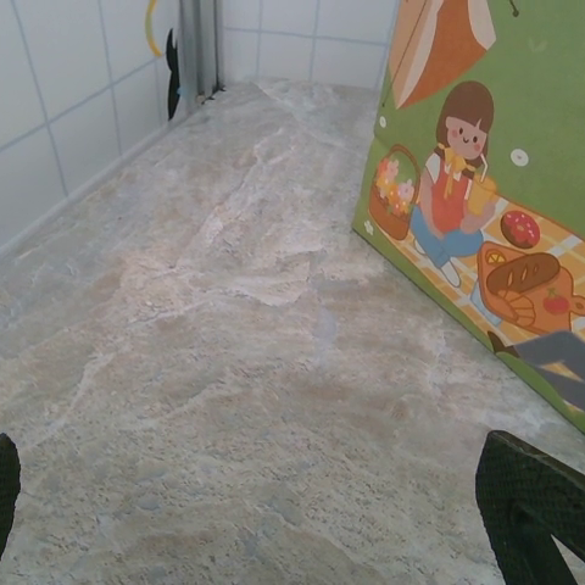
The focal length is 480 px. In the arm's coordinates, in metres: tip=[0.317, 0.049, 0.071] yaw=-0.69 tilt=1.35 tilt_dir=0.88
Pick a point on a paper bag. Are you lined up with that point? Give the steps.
Paper bag: pixel (534, 183)
Where the gripper would land if lowered vertically: below the picture
Offset right in the picture: about 0.100 m
Offset up in the picture: about 0.098 m
Picture right, in the arm's axes = (cos(yaw), sin(yaw)) = (cos(-0.69), sin(-0.69)) = (0.771, -0.637)
Picture up, in the arm's axes = (-sin(yaw), cos(yaw)) = (0.637, 0.771)
Move = offset right * picture right + offset up * picture up = 0.100 * (0.771, -0.637) + 0.098 * (0.637, 0.771) = (0.140, 0.012) m
Goal = tip + move = (0.317, 0.049) + (0.140, 0.012) = (0.457, 0.061) m
Length of the move = sqrt(0.140^2 + 0.012^2) = 0.141 m
Lined up (within 0.02 m)? 0.141 >= 0.02, so no
